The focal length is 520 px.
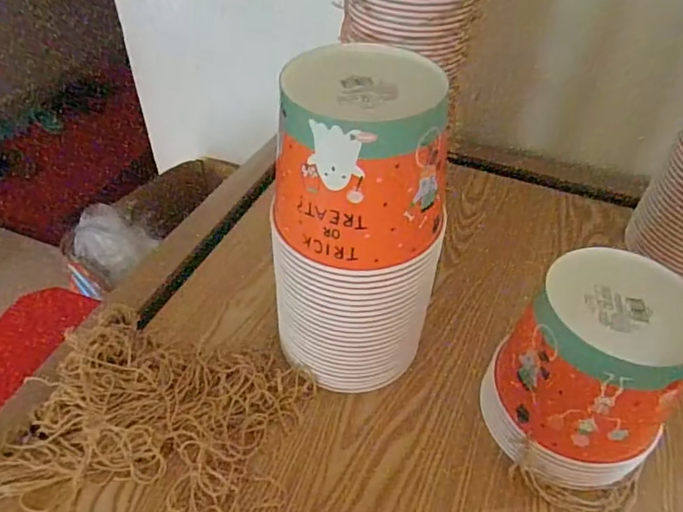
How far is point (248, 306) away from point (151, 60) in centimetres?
80.4

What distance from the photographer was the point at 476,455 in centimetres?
52.8

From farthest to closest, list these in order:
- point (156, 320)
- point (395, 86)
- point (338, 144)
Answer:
point (156, 320) → point (395, 86) → point (338, 144)

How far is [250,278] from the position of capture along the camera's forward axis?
0.694m

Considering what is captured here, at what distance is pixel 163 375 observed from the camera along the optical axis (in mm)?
552

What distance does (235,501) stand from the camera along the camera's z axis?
480 millimetres

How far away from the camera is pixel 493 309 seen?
670 mm

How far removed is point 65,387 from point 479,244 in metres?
0.553

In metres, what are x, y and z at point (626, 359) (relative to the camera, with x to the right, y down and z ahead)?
(0.219, 0.079, 0.401)

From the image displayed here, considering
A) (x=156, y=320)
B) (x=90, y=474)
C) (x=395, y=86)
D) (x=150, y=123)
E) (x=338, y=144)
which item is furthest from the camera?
(x=150, y=123)

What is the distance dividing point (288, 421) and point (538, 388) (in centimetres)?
24.8

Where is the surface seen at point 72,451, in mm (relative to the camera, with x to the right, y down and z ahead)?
(-253, 184, 493)

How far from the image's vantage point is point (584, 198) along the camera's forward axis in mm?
844

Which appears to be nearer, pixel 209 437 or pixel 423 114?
pixel 423 114

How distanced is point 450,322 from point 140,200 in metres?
0.817

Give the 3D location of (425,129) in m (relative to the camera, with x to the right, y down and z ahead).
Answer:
(0.061, -0.092, 0.382)

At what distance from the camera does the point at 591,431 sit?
17.53 inches

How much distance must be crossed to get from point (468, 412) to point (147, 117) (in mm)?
1058

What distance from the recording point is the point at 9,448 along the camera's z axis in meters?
0.512

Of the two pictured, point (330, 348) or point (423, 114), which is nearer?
point (423, 114)

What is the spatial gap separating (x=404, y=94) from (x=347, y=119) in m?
0.062

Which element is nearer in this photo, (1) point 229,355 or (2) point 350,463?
(2) point 350,463

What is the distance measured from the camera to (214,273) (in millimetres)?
694
